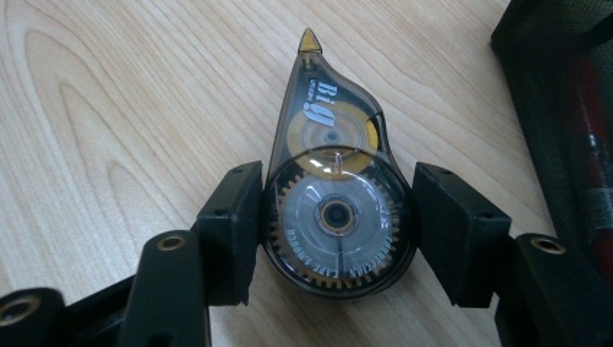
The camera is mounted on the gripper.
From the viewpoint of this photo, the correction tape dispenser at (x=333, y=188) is 3 inches away.
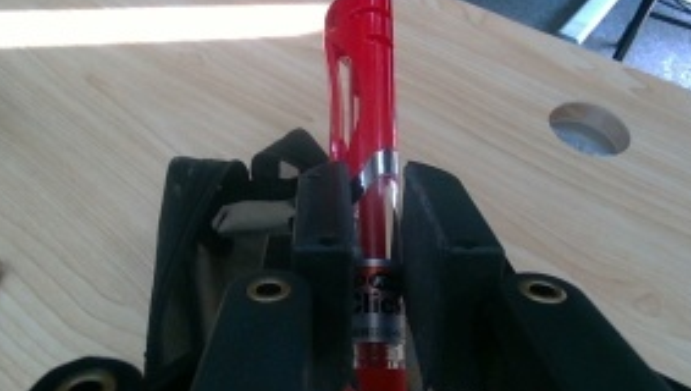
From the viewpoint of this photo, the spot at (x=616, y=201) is 12 inches away.
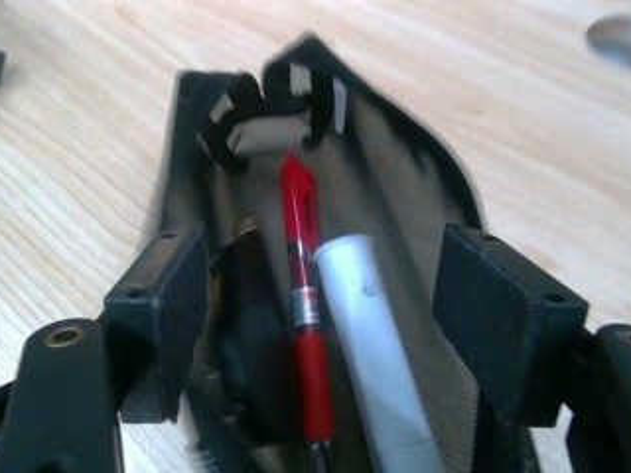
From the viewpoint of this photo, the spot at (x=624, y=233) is 8 inches away.
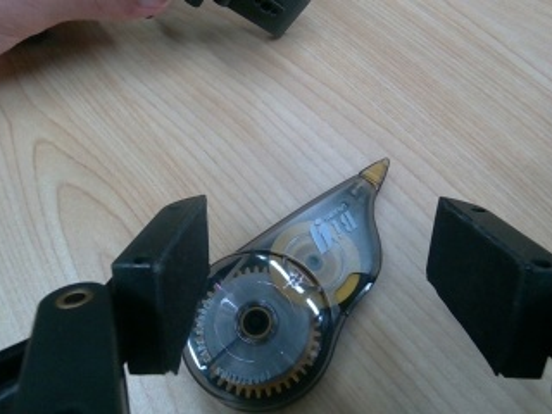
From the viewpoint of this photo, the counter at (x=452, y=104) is 7 inches away.
